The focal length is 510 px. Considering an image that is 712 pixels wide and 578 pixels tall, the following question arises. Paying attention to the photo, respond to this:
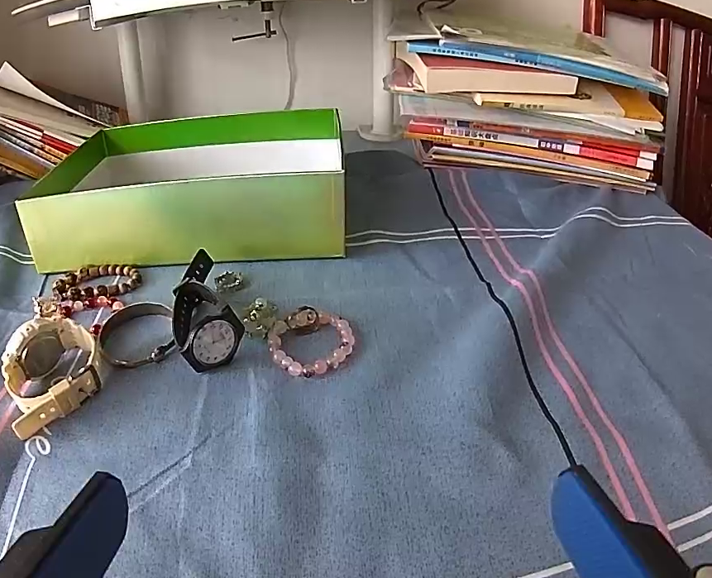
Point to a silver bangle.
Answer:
(134, 333)

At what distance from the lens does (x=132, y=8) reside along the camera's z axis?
0.388 metres

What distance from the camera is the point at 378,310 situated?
35.0cm

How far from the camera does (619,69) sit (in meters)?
0.458

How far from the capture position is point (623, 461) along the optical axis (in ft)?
0.773

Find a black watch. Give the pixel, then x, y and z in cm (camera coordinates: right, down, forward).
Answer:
(208, 327), at (-8.5, 2.2, 28.5)

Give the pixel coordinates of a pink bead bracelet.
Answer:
[321,341]

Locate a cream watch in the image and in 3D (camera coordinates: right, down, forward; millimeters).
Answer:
(47,365), at (-195, 45, 278)

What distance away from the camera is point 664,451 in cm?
23.9

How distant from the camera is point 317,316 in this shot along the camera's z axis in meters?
0.337

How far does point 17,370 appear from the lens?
25.9 centimetres

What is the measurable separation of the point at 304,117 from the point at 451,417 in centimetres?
39.0

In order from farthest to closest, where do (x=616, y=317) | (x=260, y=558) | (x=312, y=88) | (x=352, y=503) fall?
(x=312, y=88), (x=616, y=317), (x=352, y=503), (x=260, y=558)

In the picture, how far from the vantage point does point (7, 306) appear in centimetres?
35.1

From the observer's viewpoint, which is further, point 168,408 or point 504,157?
point 504,157

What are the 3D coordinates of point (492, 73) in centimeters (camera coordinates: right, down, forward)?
(14.0, -22.3, 47.8)

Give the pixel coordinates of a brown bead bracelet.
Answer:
(96, 284)

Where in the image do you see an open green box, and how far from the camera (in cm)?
(191, 203), 36.9 cm

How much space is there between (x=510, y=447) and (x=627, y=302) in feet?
0.620

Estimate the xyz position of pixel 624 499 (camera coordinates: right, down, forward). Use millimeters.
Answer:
(137, 103, 216)

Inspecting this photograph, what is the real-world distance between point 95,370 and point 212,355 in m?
0.074

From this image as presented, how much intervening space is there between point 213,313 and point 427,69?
0.335 metres

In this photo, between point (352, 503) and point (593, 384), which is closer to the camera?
point (352, 503)
